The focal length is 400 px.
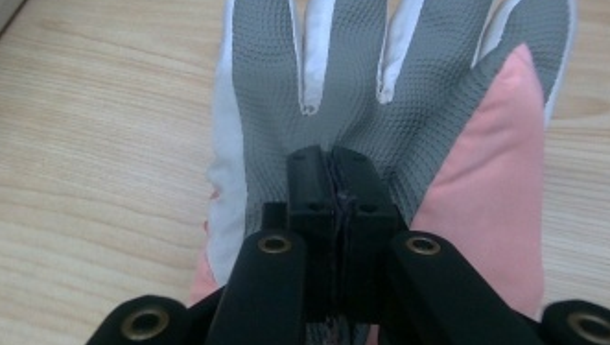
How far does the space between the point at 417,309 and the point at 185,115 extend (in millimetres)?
162

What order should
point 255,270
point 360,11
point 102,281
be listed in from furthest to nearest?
point 102,281 → point 360,11 → point 255,270

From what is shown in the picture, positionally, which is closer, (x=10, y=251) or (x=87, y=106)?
(x=10, y=251)

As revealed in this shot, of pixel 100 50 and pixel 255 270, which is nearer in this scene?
pixel 255 270

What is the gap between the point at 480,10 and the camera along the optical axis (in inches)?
4.72

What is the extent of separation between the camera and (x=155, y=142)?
0.624 feet

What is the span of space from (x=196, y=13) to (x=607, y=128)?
0.700 feet

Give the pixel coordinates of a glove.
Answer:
(393,82)

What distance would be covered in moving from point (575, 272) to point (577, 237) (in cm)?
1.4

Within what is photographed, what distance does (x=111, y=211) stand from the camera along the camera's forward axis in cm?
17.6

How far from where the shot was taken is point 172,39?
21.8cm

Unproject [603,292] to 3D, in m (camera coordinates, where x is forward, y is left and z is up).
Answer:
(0.153, -0.110, -0.044)

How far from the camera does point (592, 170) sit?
0.569 feet

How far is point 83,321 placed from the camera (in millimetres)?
157

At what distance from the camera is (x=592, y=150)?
0.583 ft

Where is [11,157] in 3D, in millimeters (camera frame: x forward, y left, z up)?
(191, 146, 7)

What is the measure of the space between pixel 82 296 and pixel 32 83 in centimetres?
12.5

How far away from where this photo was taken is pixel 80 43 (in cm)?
22.1
